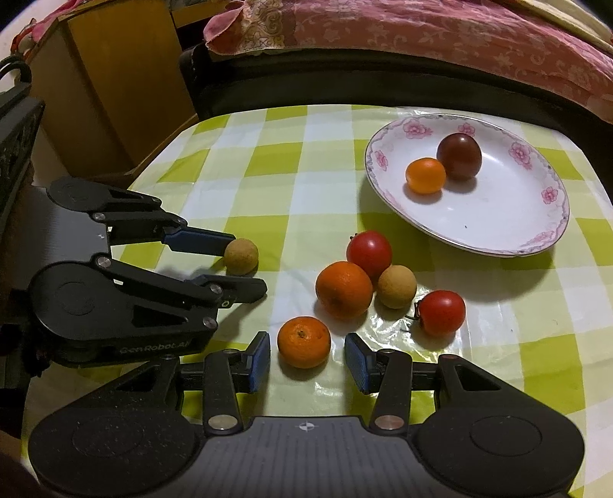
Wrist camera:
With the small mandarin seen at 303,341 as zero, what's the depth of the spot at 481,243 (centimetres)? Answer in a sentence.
The gap is 4.0 centimeters.
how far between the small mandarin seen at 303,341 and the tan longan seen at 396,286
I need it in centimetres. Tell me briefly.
~6.6 centimeters
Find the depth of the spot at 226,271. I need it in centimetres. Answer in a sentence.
It's about 21.2 centimeters away.
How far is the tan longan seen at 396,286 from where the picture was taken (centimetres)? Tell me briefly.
Somewhere near 16.6 centimeters.
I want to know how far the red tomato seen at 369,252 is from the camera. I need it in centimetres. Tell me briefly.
Close to 17.6 centimeters.
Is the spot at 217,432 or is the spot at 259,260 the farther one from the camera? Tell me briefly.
Farther: the spot at 259,260
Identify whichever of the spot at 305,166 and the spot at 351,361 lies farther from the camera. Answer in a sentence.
The spot at 305,166 sits farther back.
